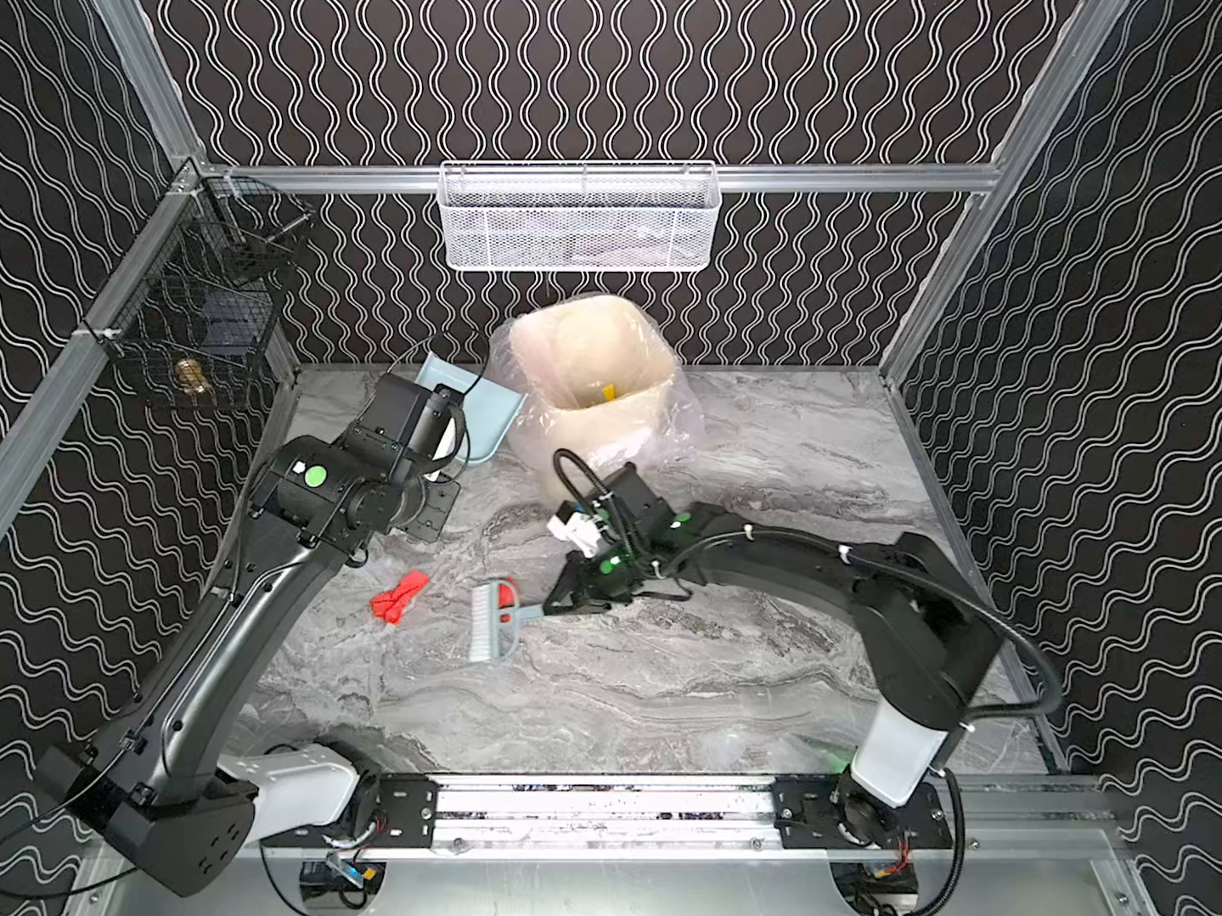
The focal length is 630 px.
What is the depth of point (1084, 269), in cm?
80.0
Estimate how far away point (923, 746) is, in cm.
55.3
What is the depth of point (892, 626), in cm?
47.2
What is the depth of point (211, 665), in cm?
40.0
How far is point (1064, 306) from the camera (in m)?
0.833
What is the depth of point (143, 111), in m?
0.855
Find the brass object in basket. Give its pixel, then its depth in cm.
(191, 374), 83.2 cm
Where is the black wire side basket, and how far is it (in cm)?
(201, 314), 93.2 cm
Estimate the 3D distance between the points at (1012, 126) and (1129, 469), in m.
0.505
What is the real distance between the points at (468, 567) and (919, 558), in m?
0.643
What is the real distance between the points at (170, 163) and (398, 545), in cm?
64.8
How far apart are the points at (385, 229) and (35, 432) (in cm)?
58.6
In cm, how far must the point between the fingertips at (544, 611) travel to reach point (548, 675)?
10.3
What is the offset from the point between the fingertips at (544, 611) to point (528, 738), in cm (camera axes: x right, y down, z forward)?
-2.1, 16.1, -1.3
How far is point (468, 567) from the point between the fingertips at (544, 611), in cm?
18.6
